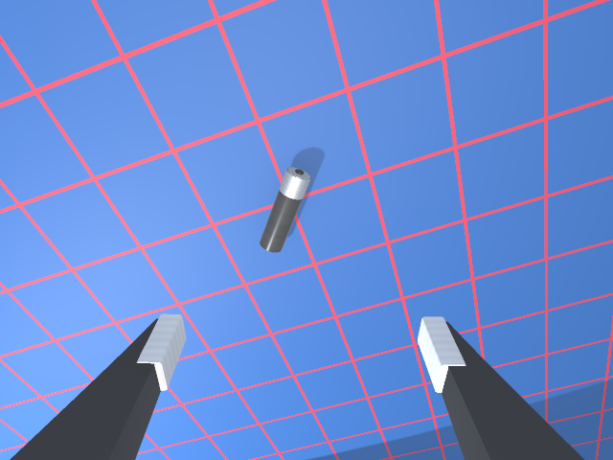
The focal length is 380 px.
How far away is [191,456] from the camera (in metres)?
0.35

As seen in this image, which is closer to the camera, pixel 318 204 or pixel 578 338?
pixel 318 204

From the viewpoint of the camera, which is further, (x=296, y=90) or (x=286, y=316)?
(x=286, y=316)

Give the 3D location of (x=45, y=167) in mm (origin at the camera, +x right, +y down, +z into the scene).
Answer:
(-142, -34, 206)

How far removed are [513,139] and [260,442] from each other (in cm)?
32.0

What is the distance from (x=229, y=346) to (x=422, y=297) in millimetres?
145

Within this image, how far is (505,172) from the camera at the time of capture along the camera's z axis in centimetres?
21.9

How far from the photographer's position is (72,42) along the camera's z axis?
0.580 feet

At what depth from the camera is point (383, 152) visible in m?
0.21

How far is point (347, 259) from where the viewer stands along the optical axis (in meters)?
0.25

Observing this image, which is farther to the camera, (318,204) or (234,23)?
(318,204)

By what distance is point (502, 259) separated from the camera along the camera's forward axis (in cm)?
25.1

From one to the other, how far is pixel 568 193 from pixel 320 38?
17.3cm

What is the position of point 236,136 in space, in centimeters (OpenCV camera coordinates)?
(-3.8, -5.0, 20.2)

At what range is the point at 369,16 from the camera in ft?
0.58

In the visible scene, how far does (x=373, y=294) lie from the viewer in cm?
26.2

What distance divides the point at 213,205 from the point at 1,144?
4.43 inches
